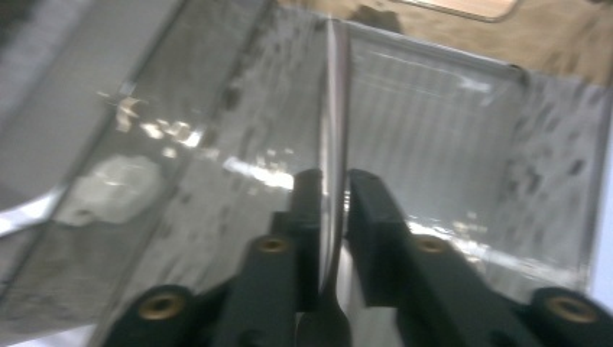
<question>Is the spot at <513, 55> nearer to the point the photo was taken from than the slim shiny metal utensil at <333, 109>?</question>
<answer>No</answer>
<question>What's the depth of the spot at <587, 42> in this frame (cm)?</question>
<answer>15.4 cm</answer>
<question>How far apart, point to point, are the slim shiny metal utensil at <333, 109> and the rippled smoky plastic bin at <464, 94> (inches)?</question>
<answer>6.3 in</answer>
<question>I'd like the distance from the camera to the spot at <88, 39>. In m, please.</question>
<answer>0.248 m</answer>
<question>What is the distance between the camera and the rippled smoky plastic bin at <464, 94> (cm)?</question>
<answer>20.9 cm</answer>
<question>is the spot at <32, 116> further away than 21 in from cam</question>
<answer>No</answer>
